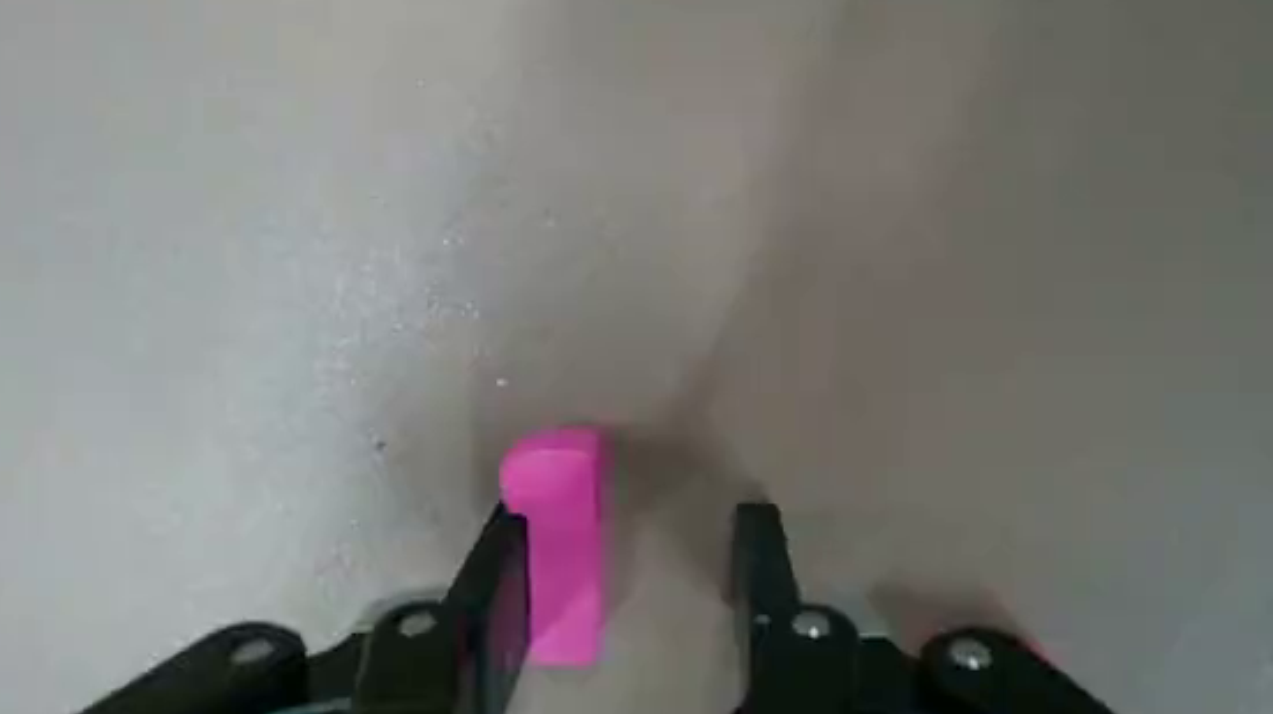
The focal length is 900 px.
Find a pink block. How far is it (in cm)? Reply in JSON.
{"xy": [553, 470], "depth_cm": 14.6}
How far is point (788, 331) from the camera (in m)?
0.15
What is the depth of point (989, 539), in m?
0.15
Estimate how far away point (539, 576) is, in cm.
14.8
